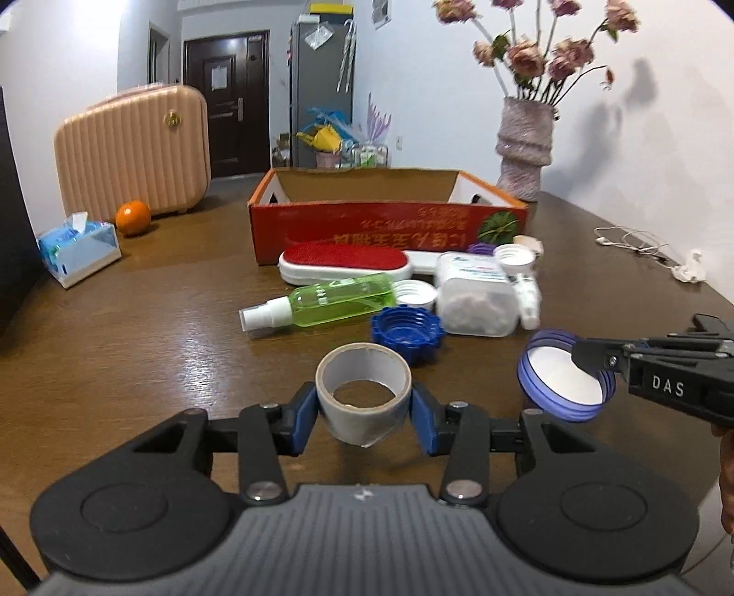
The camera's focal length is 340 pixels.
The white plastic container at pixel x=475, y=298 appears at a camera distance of 0.261 meters.
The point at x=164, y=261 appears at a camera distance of 0.386 meters.
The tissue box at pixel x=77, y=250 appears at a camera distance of 0.326 meters.
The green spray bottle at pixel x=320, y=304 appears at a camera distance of 0.267 meters.
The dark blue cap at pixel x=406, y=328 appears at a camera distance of 0.269 meters.
